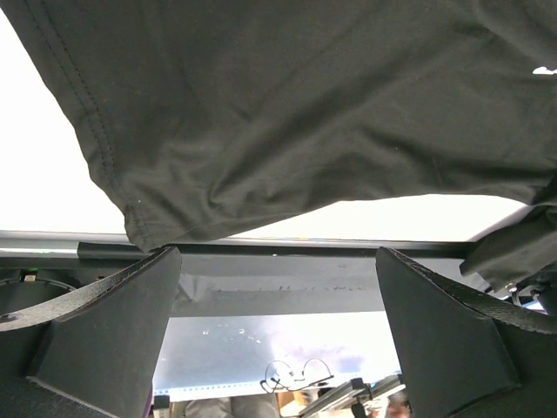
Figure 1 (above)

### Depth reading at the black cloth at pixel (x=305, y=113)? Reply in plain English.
The black cloth at pixel (x=305, y=113) lies at roughly 19.3 cm from the camera.

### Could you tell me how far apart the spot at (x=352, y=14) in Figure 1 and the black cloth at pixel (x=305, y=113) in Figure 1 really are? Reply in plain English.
The spot at (x=352, y=14) in Figure 1 and the black cloth at pixel (x=305, y=113) in Figure 1 sit about 5.5 cm from each other.

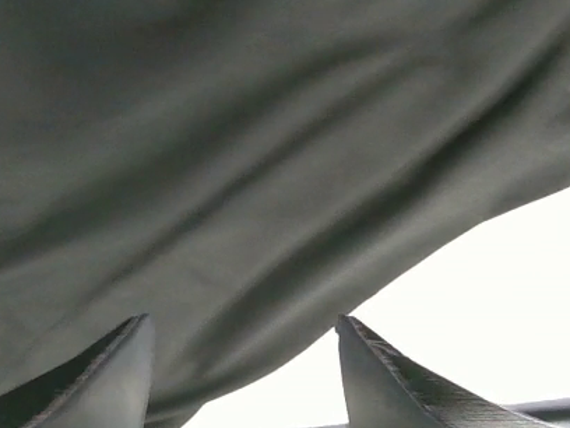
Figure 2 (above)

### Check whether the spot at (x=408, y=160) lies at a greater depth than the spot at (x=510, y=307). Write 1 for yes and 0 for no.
0

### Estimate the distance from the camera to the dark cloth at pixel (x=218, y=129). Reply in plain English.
The distance between the lens and the dark cloth at pixel (x=218, y=129) is 17.2 cm.

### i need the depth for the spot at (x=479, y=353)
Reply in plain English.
The distance between the lens and the spot at (x=479, y=353) is 28.8 cm.

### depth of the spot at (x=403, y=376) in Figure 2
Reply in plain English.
The range from the camera to the spot at (x=403, y=376) in Figure 2 is 9.7 cm.

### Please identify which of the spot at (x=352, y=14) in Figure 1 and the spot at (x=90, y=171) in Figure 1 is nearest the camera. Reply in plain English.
Between the spot at (x=352, y=14) in Figure 1 and the spot at (x=90, y=171) in Figure 1, the one more in the foreground is the spot at (x=352, y=14) in Figure 1.

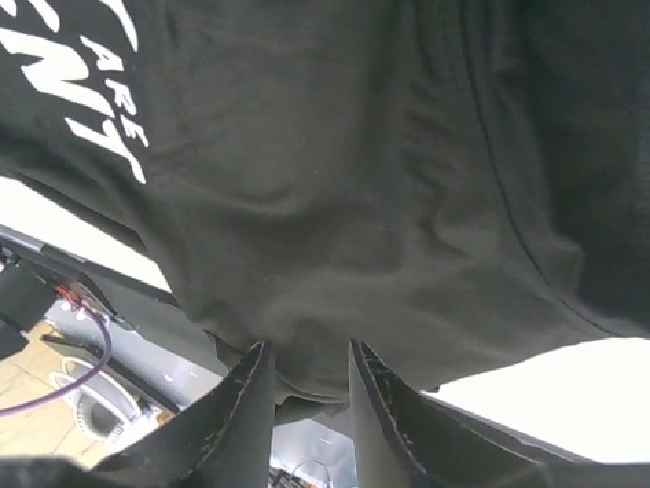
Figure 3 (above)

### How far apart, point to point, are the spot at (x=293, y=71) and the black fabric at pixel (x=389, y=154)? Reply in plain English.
The direct distance between the spot at (x=293, y=71) and the black fabric at pixel (x=389, y=154) works out to 4.0 cm.

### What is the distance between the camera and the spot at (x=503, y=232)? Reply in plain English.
The camera depth at the spot at (x=503, y=232) is 16.9 cm.

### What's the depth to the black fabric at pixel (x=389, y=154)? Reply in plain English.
In this image, the depth of the black fabric at pixel (x=389, y=154) is roughly 17.3 cm.

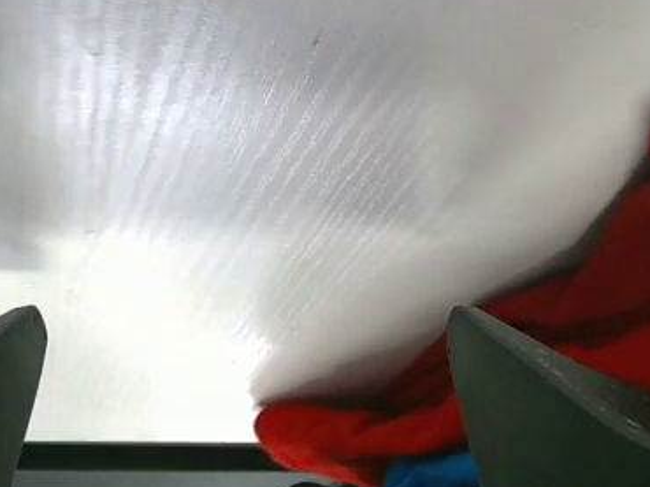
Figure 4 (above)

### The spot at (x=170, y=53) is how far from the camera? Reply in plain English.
In this image, the depth of the spot at (x=170, y=53) is roughly 11.1 cm.

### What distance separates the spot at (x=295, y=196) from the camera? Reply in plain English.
The z-distance from the camera to the spot at (x=295, y=196) is 14.8 cm.

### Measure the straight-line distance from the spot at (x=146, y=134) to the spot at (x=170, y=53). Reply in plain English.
Going straight from the spot at (x=146, y=134) to the spot at (x=170, y=53) covers 1.9 cm.

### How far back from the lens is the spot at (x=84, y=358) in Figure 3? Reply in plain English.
In camera coordinates, the spot at (x=84, y=358) in Figure 3 has a depth of 83.9 cm.

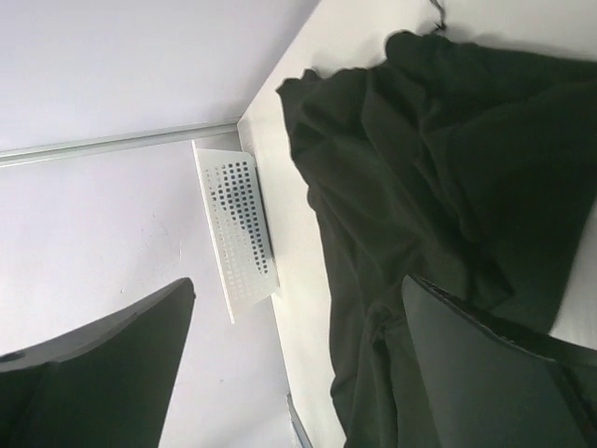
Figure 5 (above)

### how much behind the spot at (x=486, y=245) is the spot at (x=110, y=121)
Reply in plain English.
Subtracting the depth of the spot at (x=486, y=245) from that of the spot at (x=110, y=121) gives 48.5 cm.

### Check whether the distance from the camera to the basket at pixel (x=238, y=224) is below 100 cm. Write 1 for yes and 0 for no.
1

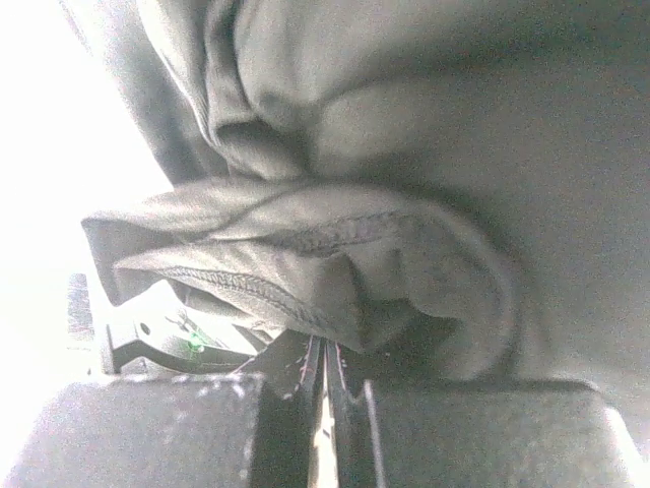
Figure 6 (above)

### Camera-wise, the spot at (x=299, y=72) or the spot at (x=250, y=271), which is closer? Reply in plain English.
Depth-wise, of the spot at (x=299, y=72) and the spot at (x=250, y=271), the nearer is the spot at (x=299, y=72).

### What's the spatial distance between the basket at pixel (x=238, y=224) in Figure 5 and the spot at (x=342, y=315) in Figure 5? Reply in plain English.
As the crow flies, the basket at pixel (x=238, y=224) in Figure 5 to the spot at (x=342, y=315) in Figure 5 is 37.9 cm.

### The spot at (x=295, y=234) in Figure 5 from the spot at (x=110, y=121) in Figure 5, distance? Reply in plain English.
The real-world distance between the spot at (x=295, y=234) in Figure 5 and the spot at (x=110, y=121) in Figure 5 is approximately 40.2 cm.

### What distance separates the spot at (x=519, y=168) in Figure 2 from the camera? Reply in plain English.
In camera coordinates, the spot at (x=519, y=168) in Figure 2 has a depth of 20.2 cm.

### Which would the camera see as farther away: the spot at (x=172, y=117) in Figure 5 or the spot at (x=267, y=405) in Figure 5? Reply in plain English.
Of the pair the spot at (x=172, y=117) in Figure 5 and the spot at (x=267, y=405) in Figure 5, the one farther out is the spot at (x=267, y=405) in Figure 5.

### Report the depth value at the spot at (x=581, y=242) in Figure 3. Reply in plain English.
The camera sees the spot at (x=581, y=242) in Figure 3 at a depth of 16.0 cm.

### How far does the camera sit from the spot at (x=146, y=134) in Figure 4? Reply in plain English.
In camera coordinates, the spot at (x=146, y=134) in Figure 4 has a depth of 12.5 cm.

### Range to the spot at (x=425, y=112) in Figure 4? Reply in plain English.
From where the picture was taken, the spot at (x=425, y=112) in Figure 4 is about 13.4 cm away.

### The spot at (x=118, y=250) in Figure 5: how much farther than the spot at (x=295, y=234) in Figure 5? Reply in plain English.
The front-to-back separation from the spot at (x=295, y=234) in Figure 5 back to the spot at (x=118, y=250) in Figure 5 is 31.2 cm.

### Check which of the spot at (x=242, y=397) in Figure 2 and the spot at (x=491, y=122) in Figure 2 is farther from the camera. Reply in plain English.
Seen from the camera, of the spot at (x=242, y=397) in Figure 2 and the spot at (x=491, y=122) in Figure 2 the further one is the spot at (x=242, y=397) in Figure 2.

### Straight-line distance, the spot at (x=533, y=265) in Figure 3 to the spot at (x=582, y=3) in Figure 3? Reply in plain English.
The actual distance between the spot at (x=533, y=265) in Figure 3 and the spot at (x=582, y=3) in Figure 3 is close to 7.8 cm.

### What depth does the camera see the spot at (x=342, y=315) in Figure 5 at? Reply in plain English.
The camera depth at the spot at (x=342, y=315) in Figure 5 is 33.7 cm.

